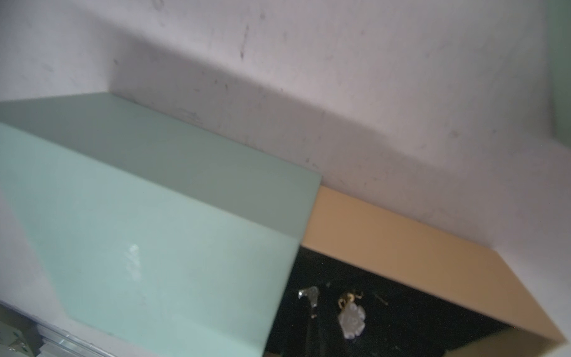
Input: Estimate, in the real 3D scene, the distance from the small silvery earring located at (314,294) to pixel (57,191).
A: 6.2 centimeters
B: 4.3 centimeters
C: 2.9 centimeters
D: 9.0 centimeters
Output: D
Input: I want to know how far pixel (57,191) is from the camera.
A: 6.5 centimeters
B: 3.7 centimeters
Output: A
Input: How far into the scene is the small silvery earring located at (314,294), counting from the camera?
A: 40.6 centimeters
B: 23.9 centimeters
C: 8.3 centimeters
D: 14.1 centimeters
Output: C
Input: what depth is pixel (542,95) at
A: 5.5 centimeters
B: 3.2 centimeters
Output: A
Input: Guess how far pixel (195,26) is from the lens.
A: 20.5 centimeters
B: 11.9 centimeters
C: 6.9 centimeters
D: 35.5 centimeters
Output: C
